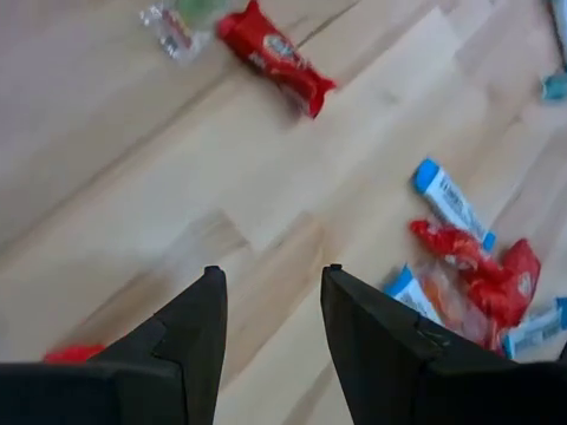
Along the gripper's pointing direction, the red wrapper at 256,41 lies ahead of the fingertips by 17.4 centimetres.
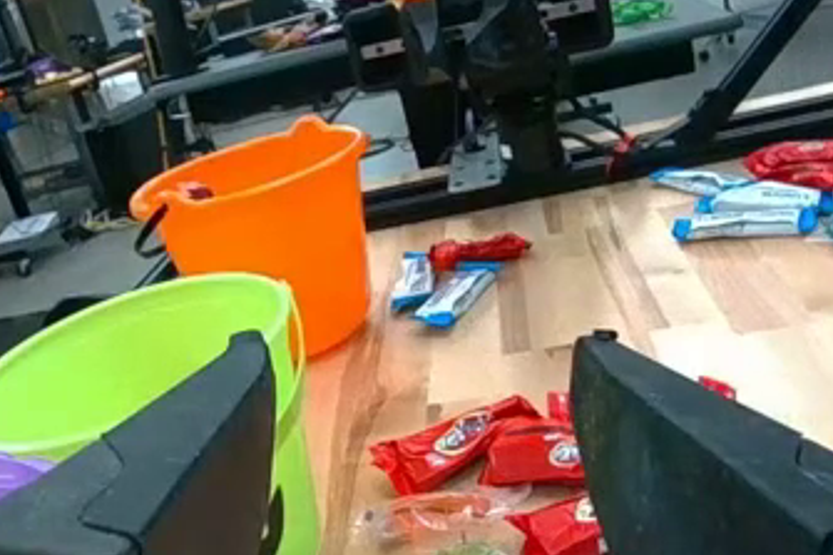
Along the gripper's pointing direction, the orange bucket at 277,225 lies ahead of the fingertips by 36.8 centimetres.
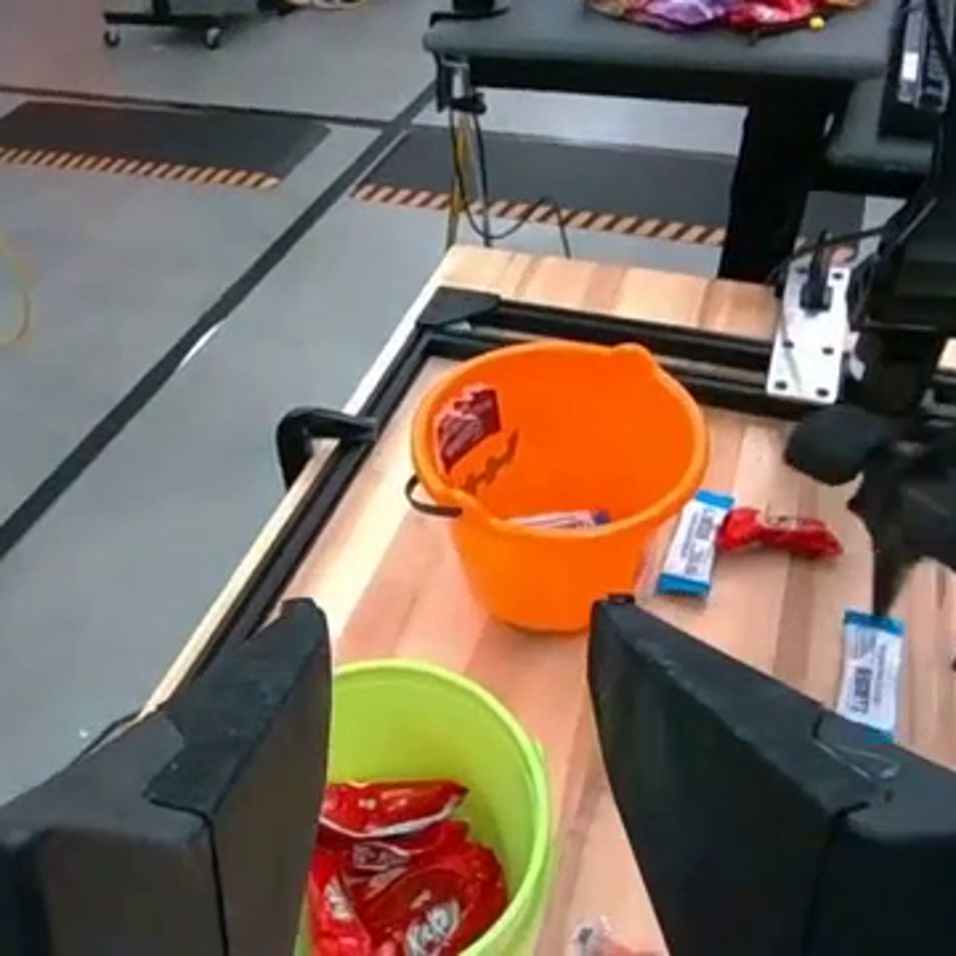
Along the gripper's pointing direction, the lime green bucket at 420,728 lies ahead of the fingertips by 27.5 centimetres.
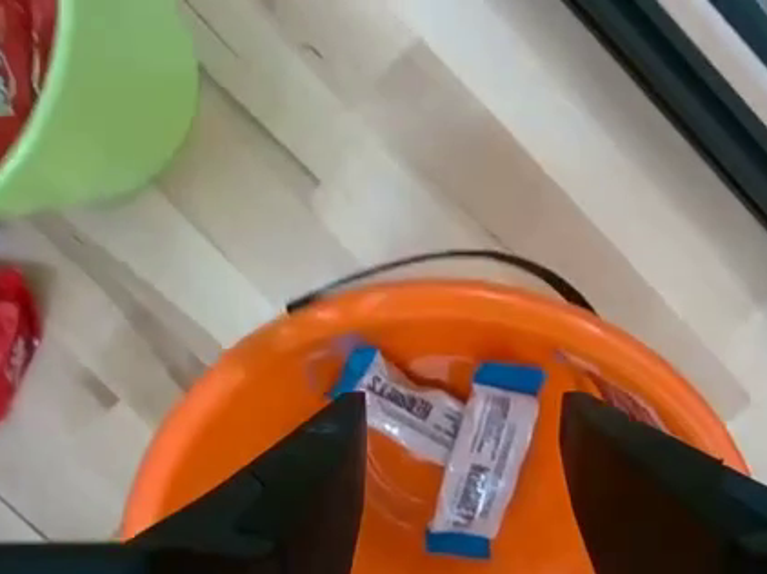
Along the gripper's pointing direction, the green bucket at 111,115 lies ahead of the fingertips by 10.0 centimetres.
